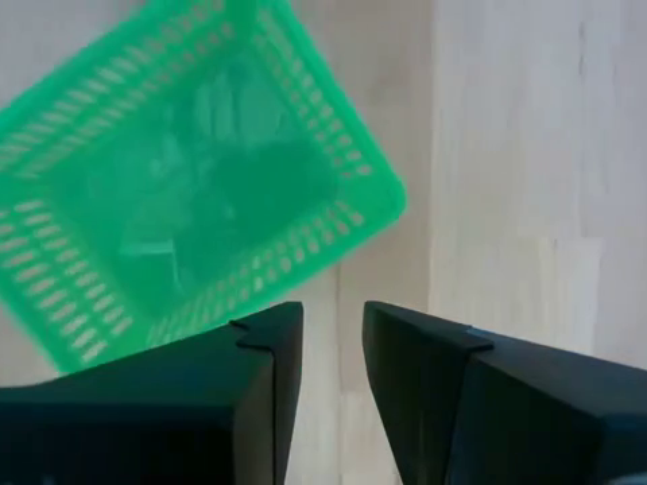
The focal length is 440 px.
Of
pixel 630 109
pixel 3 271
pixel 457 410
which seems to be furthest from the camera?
pixel 630 109

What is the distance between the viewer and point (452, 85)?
8.81 inches

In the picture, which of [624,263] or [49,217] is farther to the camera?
[624,263]

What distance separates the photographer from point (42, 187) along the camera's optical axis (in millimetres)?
206

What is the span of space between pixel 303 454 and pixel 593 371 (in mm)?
231

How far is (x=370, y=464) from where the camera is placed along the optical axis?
0.256 metres

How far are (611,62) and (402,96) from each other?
10.5 centimetres

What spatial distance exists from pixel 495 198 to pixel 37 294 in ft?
0.738

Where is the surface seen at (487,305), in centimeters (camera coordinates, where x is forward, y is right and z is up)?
(24.4, 8.9, -3.4)

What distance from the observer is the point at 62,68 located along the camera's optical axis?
159 mm

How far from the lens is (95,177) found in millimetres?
217

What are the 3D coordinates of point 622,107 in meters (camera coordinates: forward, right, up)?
(0.230, 0.151, 0.069)

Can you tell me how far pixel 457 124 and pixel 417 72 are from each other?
3.4 cm

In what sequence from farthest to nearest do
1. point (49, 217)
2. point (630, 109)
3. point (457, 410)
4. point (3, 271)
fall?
point (630, 109)
point (49, 217)
point (3, 271)
point (457, 410)

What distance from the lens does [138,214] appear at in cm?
22.1

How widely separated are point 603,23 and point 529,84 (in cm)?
4.5

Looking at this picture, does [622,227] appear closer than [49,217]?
No

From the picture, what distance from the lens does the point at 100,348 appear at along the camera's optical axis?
192mm

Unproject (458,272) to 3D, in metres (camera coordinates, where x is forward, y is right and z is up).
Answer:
(0.240, 0.072, -0.016)

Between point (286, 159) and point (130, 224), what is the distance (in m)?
0.088

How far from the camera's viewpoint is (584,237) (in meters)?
0.241

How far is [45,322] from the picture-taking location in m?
0.175

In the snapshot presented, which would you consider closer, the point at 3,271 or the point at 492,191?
the point at 3,271
